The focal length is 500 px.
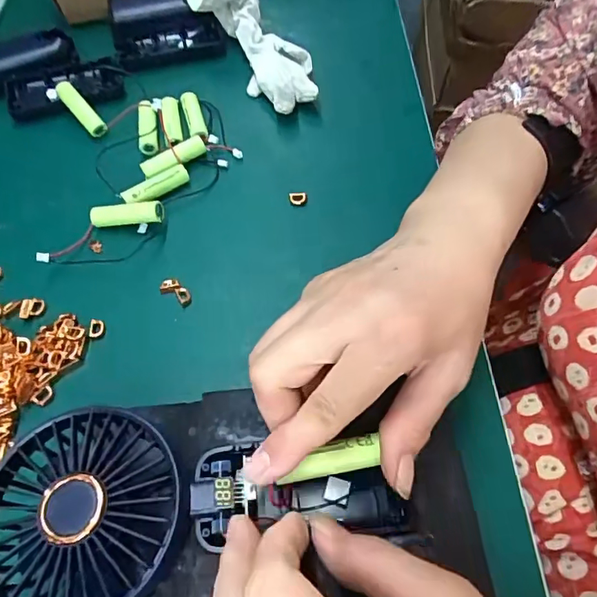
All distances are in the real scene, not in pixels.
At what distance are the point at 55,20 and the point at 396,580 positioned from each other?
55.5 centimetres

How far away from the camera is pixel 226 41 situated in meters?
0.445

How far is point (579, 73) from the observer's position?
30.0 centimetres

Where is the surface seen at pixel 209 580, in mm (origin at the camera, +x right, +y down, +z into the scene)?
(-38, 120, 211)

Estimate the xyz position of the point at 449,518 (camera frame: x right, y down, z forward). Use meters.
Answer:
(0.069, 0.100, 0.226)

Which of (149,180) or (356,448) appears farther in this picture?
(149,180)

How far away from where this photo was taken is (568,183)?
1.040 ft

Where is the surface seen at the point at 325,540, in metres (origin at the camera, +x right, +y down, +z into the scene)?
(0.011, 0.094, 0.193)

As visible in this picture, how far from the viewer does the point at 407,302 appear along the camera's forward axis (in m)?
0.202

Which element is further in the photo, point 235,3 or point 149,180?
point 235,3

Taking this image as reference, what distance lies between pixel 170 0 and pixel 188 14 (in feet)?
0.064

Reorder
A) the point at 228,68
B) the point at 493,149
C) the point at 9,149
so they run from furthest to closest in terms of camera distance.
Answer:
the point at 228,68
the point at 9,149
the point at 493,149

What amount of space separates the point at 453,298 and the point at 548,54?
199mm

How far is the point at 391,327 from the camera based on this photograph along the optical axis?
19.5 cm

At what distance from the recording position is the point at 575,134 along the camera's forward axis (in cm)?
28.8

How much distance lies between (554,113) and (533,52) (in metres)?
0.052

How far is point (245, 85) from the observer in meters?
0.424

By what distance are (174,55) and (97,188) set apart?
0.535 ft

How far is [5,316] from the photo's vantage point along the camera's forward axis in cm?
32.2

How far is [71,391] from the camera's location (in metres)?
0.290

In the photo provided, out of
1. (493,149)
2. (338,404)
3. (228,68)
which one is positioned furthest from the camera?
(228,68)

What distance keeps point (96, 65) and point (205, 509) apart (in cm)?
39.8

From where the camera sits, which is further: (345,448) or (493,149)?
(493,149)
